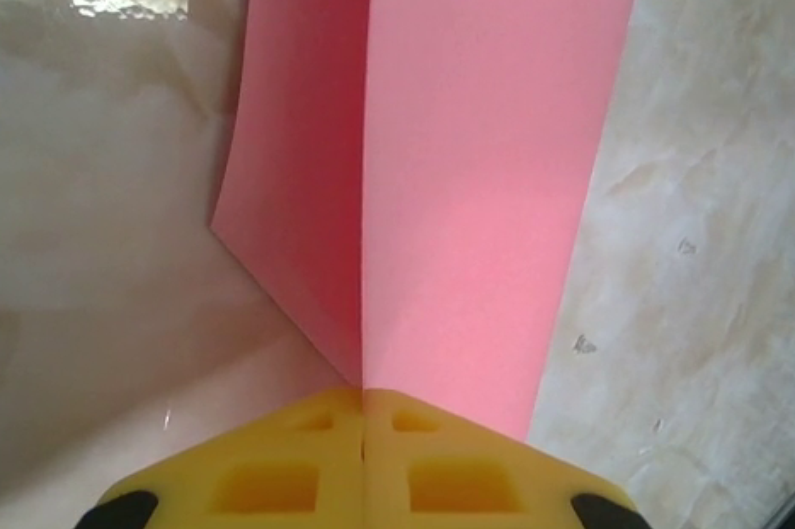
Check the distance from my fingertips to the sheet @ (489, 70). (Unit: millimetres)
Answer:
66 mm.
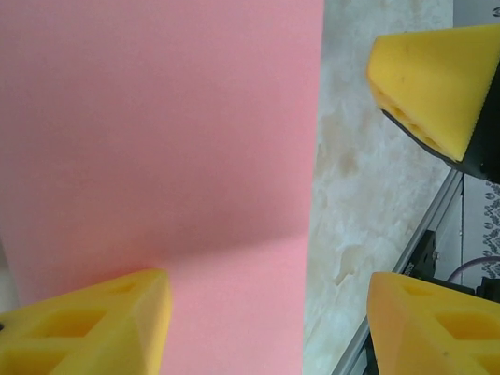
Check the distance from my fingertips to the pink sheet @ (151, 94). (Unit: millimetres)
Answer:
64 mm.
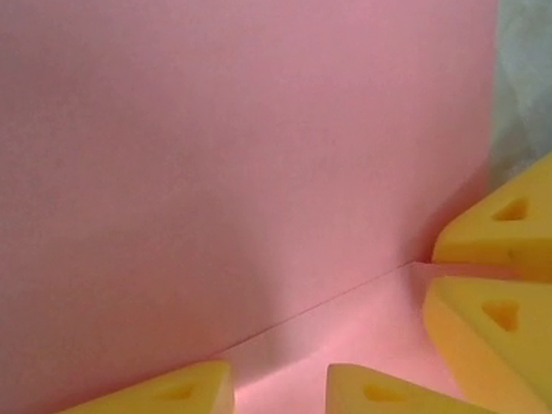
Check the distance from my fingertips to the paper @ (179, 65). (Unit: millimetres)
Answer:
54 mm.
